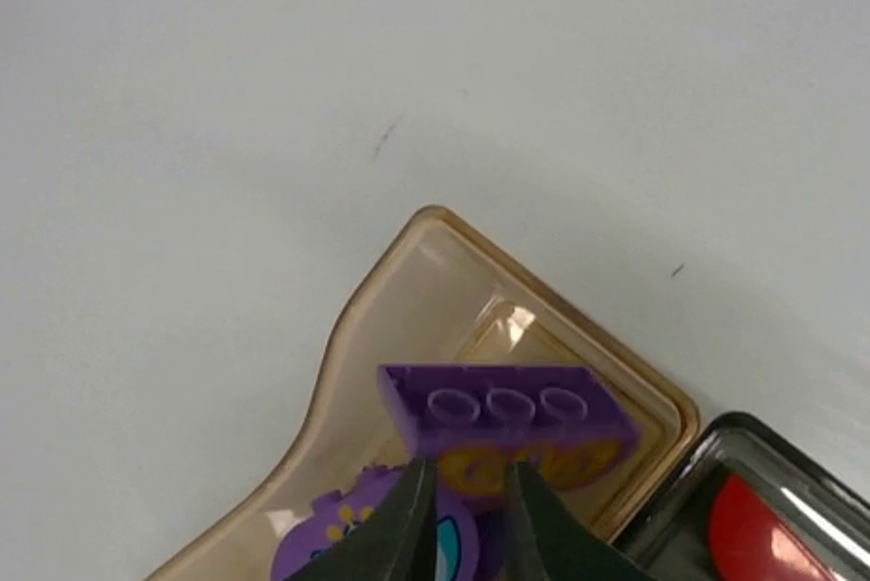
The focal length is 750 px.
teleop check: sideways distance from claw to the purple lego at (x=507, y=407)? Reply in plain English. Measured left/right from the fingertips, the purple lego at (x=507, y=407) sits 0.8 centimeters to the right.
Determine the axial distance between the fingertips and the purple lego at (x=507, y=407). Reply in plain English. The forward distance from the fingertips along the tool axis to the purple lego at (x=507, y=407) is 1.6 centimeters.
